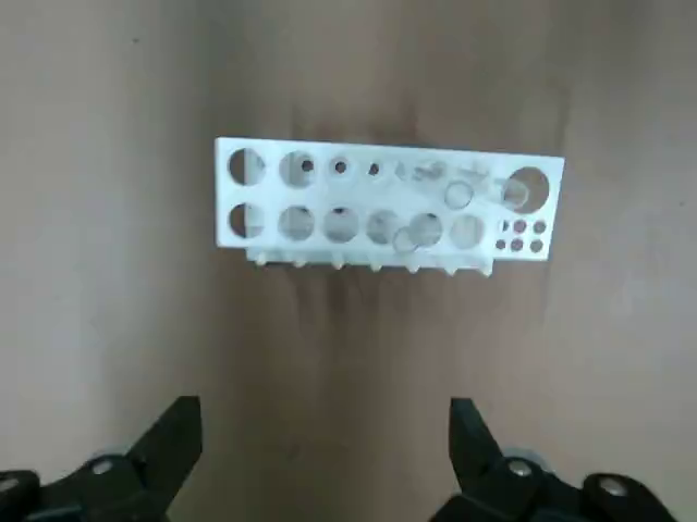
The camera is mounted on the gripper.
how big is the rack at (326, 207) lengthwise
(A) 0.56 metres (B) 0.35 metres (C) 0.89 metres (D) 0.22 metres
D
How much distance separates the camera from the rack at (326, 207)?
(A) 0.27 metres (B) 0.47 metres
A
